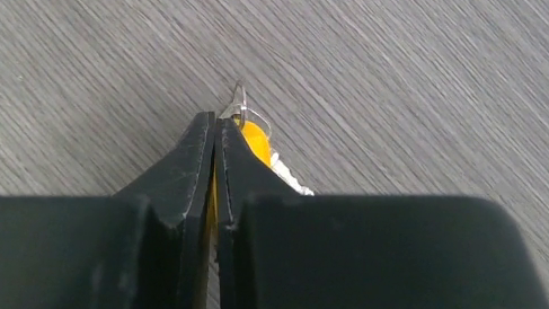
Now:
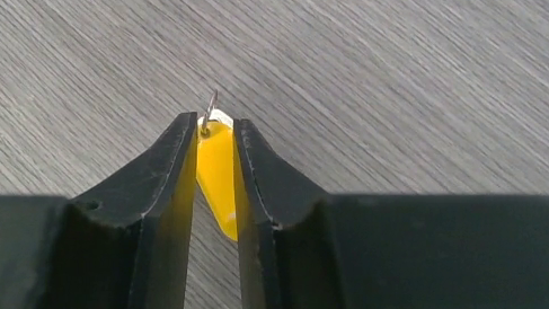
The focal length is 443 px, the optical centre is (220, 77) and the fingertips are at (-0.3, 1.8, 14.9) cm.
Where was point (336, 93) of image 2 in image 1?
[359, 110]
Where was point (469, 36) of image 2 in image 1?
[482, 67]
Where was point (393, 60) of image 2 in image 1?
[414, 82]
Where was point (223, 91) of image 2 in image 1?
[245, 96]
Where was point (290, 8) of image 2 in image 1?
[318, 13]
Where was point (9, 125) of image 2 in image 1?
out of view
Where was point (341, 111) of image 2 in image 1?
[362, 129]
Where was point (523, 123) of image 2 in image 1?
[524, 158]
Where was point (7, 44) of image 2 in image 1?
out of view
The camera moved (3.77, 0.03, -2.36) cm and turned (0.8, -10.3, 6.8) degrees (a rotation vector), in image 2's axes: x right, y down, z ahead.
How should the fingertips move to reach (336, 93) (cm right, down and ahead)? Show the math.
Match in image 1: (359, 110)
Lens distortion: small
Without the rotation = (359, 110) rotated by (-0.8, 10.3, -6.8) degrees = (456, 96)
Shift in x = 456 - 336 = 120 px
Pixels from centre = 456 - 220 = 236 px
Depth = (focal length × move right - pixels from centre × move ahead) / shift = (443 × 3.77 - 236 × (-2.36)) / 120 = (1670.11 - (-556.96)) / 120 = 2227.07 / 120 = 18.6 cm
Right of the camera = (x - centre x) × depth / focal length = (336 - 220) × 18.6 / 443 = 4.9 cm
Down from the camera = (y - centre y) × depth / focal length = (93 - 77) × 18.6 / 443 = 0.7 cm
From the fingertips = (right, down, depth) - fingertips = (4.9, 0.7, 18.6) - (-0.3, 1.8, 14.9) = (5.2, -1.1, 3.7) cm
Between the fingers? no
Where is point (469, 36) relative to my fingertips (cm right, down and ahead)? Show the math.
Match in image 1: (482, 67)
Lens distortion: small
Without the rotation = (482, 67) rotated by (-0.8, 10.3, -6.8) degrees = (600, 32)
Shift in x = 600 - 469 = 131 px
Pixels from centre = 600 - 220 = 380 px
Depth = (focal length × move right - pixels from centre × move ahead) / shift = (443 × 3.77 - 380 × (-2.36)) / 131 = (1670.11 - (-896.8)) / 131 = 2566.91 / 131 = 19.6 cm
Right of the camera = (x - centre x) × depth / focal length = (469 - 220) × 19.6 / 443 = 11.0 cm
Down from the camera = (y - centre y) × depth / focal length = (36 - 77) × 19.6 / 443 = -1.8 cm
From the fingertips = (right, down, depth) - fingertips = (11.0, -1.8, 19.6) - (-0.3, 1.8, 14.9) = (11.3, -3.6, 4.7) cm
Between the fingers? no
